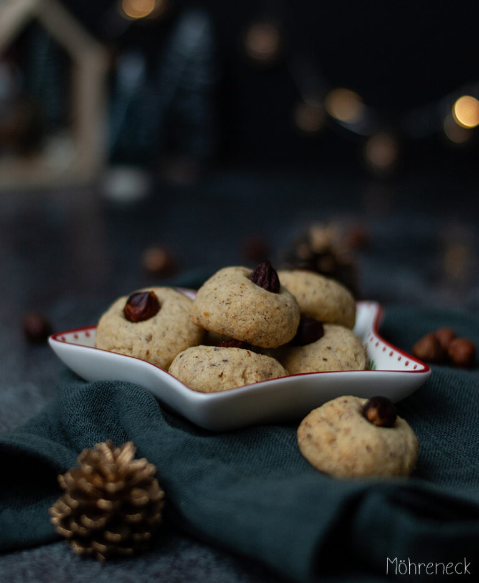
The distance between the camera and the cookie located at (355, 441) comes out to 0.339 meters.
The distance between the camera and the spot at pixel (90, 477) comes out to 0.326 meters.
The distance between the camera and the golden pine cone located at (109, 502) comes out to 0.323 meters.
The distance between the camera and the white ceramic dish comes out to 0.357 meters.
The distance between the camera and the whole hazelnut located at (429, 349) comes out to 0.468 meters.
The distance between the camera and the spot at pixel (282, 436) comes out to 0.366 meters.
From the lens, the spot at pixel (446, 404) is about 0.411 meters away.
